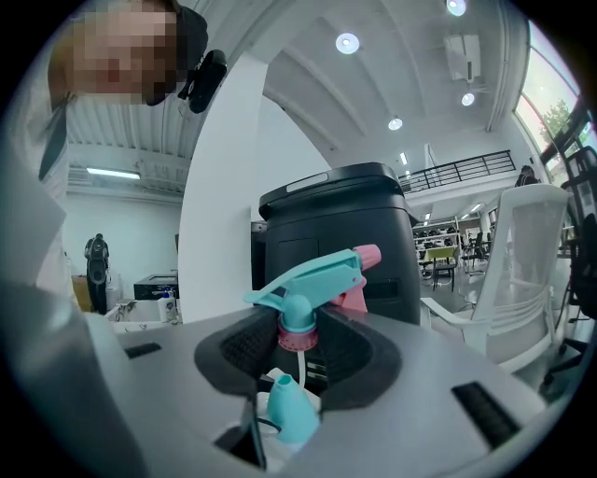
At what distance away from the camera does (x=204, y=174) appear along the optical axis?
0.399m

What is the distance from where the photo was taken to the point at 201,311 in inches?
13.62

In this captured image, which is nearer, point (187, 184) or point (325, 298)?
point (325, 298)

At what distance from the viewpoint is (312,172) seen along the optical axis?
2.537m

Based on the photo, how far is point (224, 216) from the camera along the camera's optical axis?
440 mm

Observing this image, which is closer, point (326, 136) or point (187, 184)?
point (187, 184)

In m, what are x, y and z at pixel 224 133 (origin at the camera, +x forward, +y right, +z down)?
(0.455, -0.292, -0.417)

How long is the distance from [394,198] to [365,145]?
18.507 feet

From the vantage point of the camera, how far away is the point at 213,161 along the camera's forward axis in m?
0.422

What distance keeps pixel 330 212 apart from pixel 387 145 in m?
5.757

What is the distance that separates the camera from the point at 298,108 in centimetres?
332.6

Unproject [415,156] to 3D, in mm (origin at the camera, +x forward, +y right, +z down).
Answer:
(3789, 4324, -2952)

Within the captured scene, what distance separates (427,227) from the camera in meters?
3.662

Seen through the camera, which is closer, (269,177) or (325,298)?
(325,298)

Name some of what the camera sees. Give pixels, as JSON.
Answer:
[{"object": "thin dip tube", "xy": [301, 370]}]

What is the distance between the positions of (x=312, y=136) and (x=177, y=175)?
13.478 ft

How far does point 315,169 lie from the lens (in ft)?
8.703

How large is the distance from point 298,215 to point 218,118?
54.1cm
